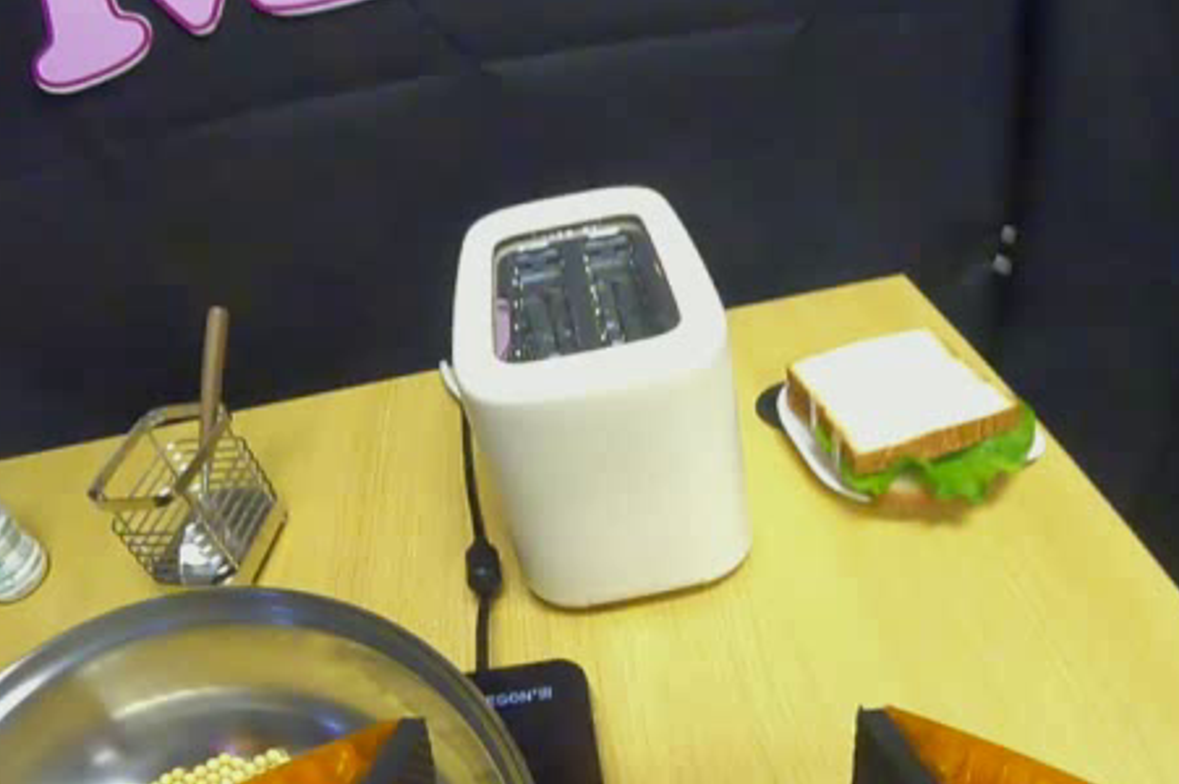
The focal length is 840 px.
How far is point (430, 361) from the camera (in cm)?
86.7
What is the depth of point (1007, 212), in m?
0.939
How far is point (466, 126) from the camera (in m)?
0.742
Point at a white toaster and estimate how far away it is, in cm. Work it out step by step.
Position in the image: (586, 369)
Edge pixels: (472, 420), (731, 372)
Apparent span = √((731 - 472)² + (420 - 372)²) = 263 px
Real span ≈ 11.4 cm
Distance = focal length · real span / apparent span = 840 · 11.4 / 263 = 36.4 cm
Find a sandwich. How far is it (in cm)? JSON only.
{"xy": [900, 408], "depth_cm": 46.3}
